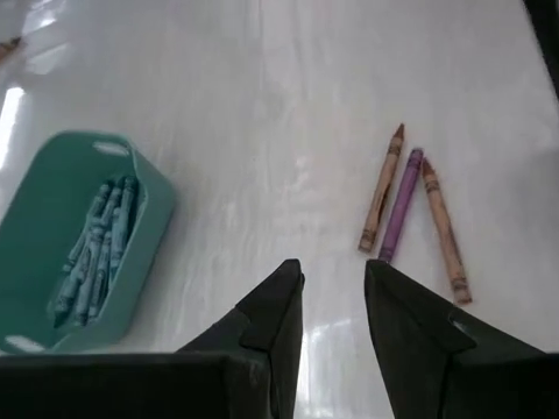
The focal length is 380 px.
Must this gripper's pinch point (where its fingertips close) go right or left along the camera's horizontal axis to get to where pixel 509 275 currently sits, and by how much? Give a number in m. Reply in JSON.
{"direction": "right", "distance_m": 0.114}

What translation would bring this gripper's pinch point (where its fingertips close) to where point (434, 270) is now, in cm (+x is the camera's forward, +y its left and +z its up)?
(11.2, -7.7, -1.6)

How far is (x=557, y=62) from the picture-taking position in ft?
0.79

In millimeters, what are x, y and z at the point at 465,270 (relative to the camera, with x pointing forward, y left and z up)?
(213, -108, -36)

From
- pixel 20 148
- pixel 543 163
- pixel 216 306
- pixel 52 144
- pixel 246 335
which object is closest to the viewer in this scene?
pixel 246 335

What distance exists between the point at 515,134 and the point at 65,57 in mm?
483

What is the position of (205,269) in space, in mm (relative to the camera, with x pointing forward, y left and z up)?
(280, 54, -44)

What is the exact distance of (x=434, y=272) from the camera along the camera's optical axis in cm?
22.0

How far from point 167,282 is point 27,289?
0.11 m

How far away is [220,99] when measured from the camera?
340 millimetres

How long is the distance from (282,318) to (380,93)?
0.25 m

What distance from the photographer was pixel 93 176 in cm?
32.8

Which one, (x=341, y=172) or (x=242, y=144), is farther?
(x=242, y=144)

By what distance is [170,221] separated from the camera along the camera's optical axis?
308 millimetres

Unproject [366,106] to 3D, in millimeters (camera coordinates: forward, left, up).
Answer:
(281, -65, 77)

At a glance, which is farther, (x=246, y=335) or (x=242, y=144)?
(x=242, y=144)

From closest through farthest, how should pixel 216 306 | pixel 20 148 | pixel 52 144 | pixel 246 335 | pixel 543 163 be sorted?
pixel 246 335
pixel 543 163
pixel 216 306
pixel 52 144
pixel 20 148

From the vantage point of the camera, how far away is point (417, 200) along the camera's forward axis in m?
0.24

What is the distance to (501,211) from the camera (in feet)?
0.72

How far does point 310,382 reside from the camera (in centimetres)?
22.3

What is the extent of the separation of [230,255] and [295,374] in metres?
0.19

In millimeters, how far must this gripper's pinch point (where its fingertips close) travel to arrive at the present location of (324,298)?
136

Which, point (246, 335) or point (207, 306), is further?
point (207, 306)

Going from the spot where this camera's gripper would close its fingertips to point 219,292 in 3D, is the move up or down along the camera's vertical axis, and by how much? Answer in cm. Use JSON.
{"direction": "down", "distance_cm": 3.9}

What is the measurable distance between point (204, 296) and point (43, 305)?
14.2 centimetres

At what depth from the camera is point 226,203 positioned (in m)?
0.29

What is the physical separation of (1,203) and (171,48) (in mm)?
237
